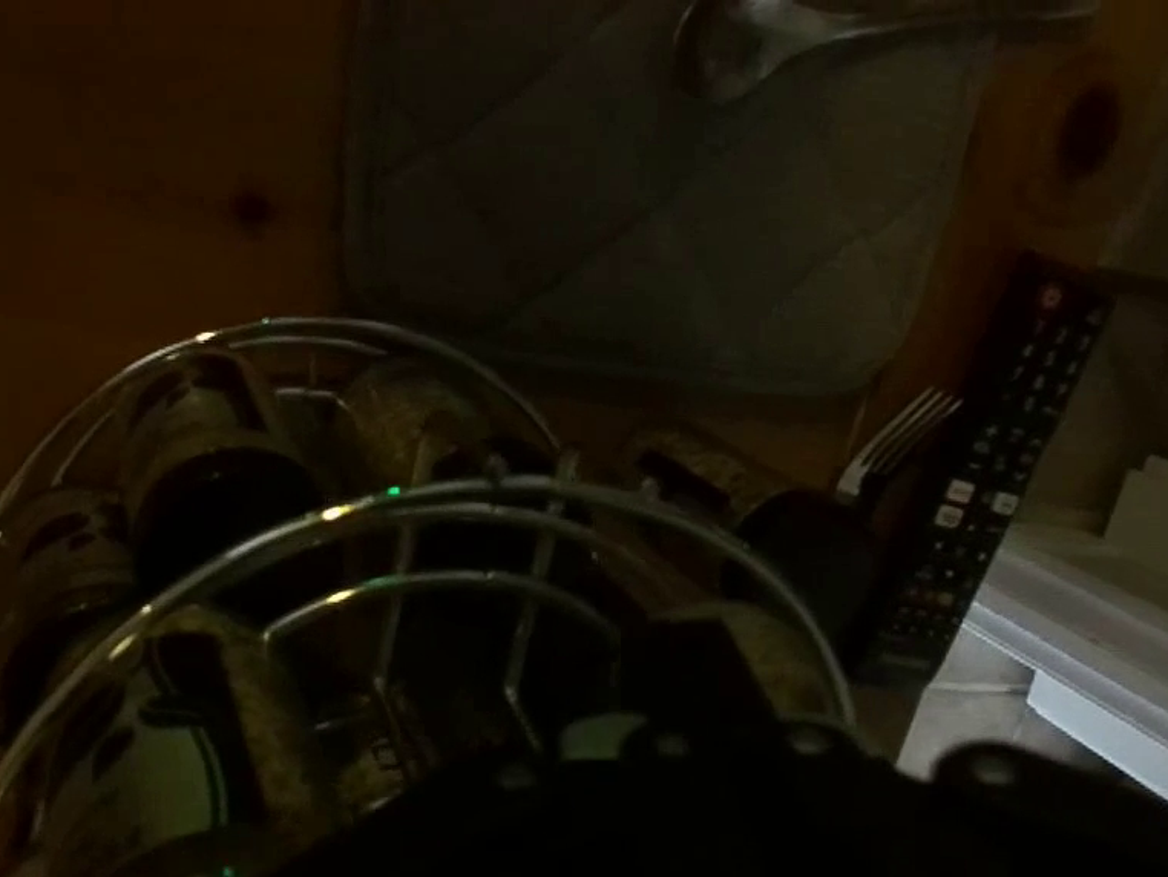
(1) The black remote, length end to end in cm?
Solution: 16.7
